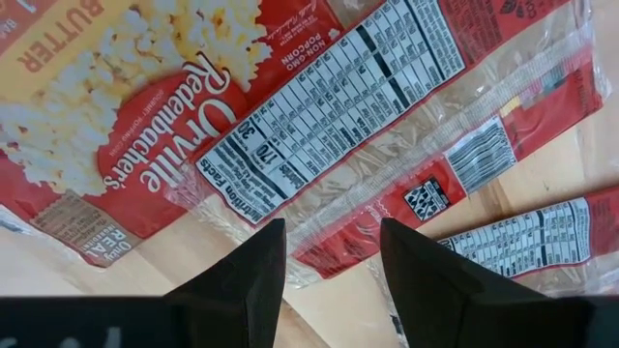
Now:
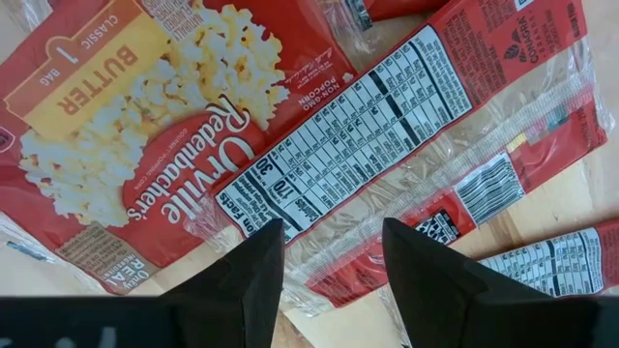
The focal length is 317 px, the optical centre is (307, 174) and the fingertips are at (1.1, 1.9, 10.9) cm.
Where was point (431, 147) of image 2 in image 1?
[421, 110]
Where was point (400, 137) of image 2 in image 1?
[389, 99]
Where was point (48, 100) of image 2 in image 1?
[7, 54]
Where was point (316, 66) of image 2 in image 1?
[300, 20]
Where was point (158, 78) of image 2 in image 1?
[128, 32]
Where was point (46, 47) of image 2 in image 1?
out of view
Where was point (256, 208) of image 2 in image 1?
[239, 174]
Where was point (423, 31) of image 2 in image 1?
out of view
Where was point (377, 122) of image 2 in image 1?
[365, 82]
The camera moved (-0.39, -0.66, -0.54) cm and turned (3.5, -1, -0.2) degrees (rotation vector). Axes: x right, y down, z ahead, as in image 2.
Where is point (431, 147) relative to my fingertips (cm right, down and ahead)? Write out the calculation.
Match in image 1: (421, 110)
Lens distortion: small
Without the rotation = (421, 110) rotated by (-3.5, 1, 0.2) degrees = (426, 130)
Shift in y = 130 - 147 = -17 px
Pixels from centre = 130 - 174 = -44 px
Depth = (focal length * move down - pixels from centre * move ahead) / shift = (317 * (-0.66) - (-44) * (-0.54)) / (-17) = (-209.22 - 23.76) / (-17) = -232.98 / (-17) = 13.7 cm
Right of the camera = (x - centre x) * depth / focal length = (431 - 307) * 13.7 / 317 = 5.4 cm
Down from the camera = (y - centre y) * depth / focal length = (147 - 174) * 13.7 / 317 = -1.2 cm
From the fingertips = (right, down, depth) - fingertips = (5.4, -1.2, 13.7) - (1.1, 1.9, 10.9) = (4.3, -3.1, 2.8) cm
If I closed now, would that point be between the fingertips? no
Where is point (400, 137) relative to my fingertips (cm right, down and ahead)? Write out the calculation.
Match in image 1: (389, 99)
Lens distortion: small
Without the rotation = (389, 99) rotated by (-3.5, 1, 0.2) degrees = (394, 119)
Shift in y = 119 - 137 = -18 px
Pixels from centre = 119 - 174 = -55 px
Depth = (focal length * move down - pixels from centre * move ahead) / shift = (317 * (-0.66) - (-55) * (-0.54)) / (-18) = (-209.22 - 29.7) / (-18) = -238.92 / (-18) = 13.3 cm
Right of the camera = (x - centre x) * depth / focal length = (400 - 307) * 13.3 / 317 = 3.9 cm
Down from the camera = (y - centre y) * depth / focal length = (137 - 174) * 13.3 / 317 = -1.6 cm
From the fingertips = (right, down, depth) - fingertips = (3.9, -1.6, 13.3) - (1.1, 1.9, 10.9) = (2.8, -3.5, 2.4) cm
If I closed now, would that point be between the fingertips? no
